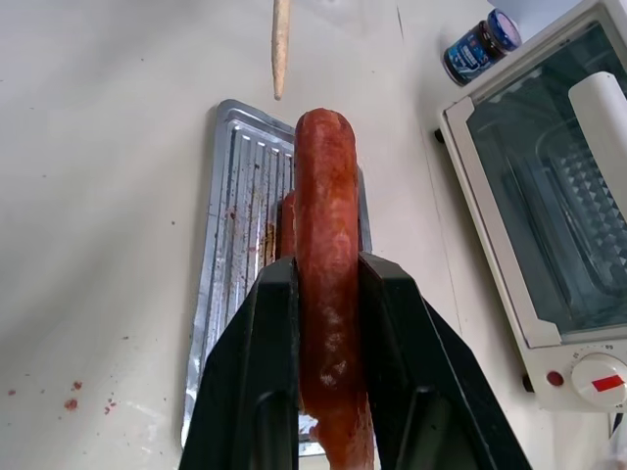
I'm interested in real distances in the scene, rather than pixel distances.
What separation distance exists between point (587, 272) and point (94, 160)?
14.78 inches

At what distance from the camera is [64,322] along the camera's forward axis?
0.177m

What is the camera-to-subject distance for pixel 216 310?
213 millimetres

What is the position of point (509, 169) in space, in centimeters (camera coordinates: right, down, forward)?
(19.2, -6.0, 36.3)

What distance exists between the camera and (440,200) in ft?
1.295

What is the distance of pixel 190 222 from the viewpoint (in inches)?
9.02

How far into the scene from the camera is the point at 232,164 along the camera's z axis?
249 mm

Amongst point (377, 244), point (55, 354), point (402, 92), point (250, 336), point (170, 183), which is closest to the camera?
point (250, 336)

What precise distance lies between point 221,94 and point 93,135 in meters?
0.094

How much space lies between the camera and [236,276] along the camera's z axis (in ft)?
0.751

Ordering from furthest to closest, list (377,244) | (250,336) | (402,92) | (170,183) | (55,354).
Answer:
(402,92) > (377,244) > (170,183) > (55,354) > (250,336)

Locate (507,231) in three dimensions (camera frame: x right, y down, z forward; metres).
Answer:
(0.191, -0.001, 0.364)

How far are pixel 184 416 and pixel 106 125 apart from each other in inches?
6.49

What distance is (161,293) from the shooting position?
0.676 feet

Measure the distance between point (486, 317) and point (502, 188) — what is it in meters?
0.125

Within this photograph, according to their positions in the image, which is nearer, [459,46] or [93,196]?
[93,196]

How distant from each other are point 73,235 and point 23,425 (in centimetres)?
8.5

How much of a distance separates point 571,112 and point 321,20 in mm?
244

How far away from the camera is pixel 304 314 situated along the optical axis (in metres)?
0.082

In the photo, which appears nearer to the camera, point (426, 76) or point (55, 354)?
point (55, 354)

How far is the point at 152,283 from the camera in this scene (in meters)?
0.205

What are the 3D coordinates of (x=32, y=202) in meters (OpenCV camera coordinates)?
(-0.133, -0.015, 0.185)

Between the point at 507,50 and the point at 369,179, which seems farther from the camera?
the point at 507,50
